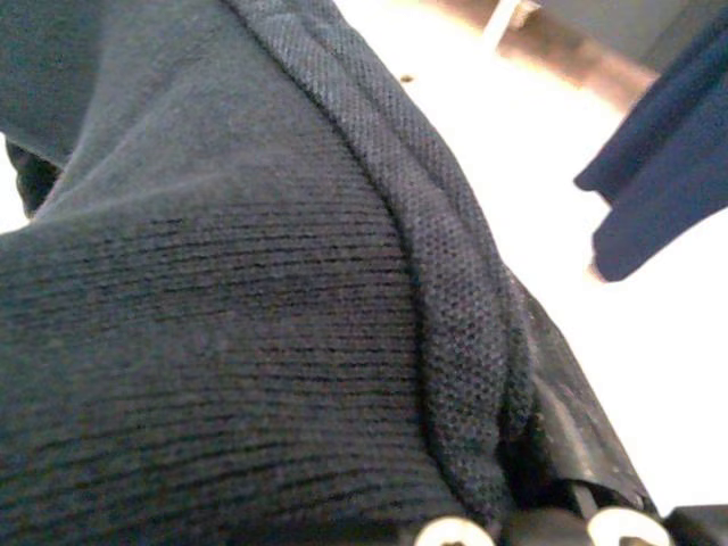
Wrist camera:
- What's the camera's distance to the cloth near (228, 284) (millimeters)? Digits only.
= 62
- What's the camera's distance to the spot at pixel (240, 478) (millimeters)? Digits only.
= 68
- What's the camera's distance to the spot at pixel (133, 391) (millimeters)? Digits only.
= 69
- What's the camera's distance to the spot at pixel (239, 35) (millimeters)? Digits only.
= 83
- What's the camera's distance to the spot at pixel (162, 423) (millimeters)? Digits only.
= 68
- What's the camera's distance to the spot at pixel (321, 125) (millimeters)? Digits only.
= 70
